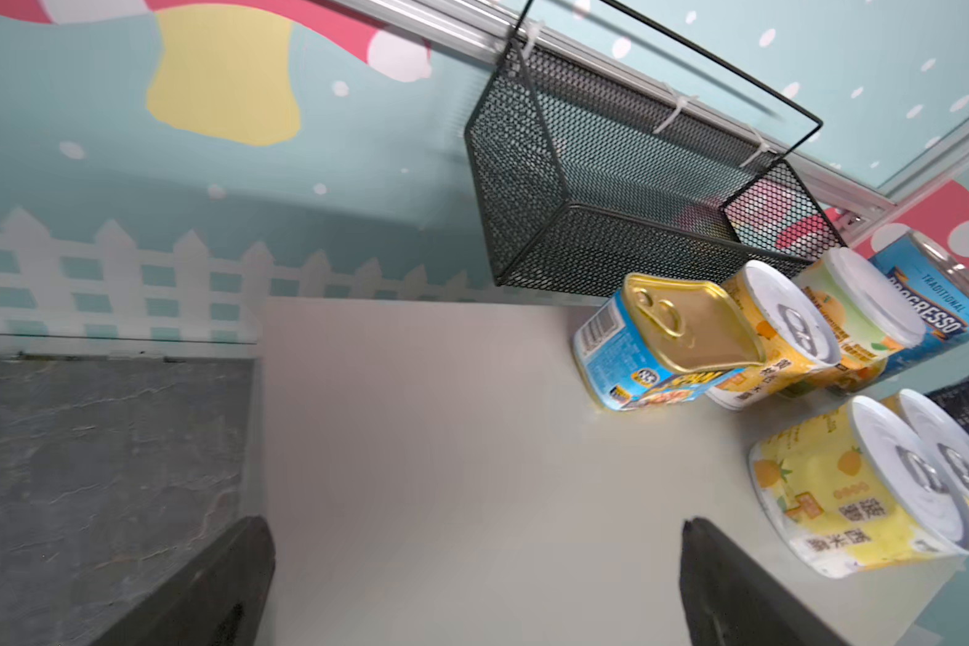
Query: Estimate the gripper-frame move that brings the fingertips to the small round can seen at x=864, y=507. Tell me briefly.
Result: It's 19.4 cm right, 8.5 cm down and 7.6 cm forward.
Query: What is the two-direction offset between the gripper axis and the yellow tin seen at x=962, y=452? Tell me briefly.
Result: The gripper should go 30.1 cm right and 9.9 cm down.
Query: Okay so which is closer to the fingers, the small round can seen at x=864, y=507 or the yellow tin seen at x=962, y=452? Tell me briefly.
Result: Looks like the small round can.
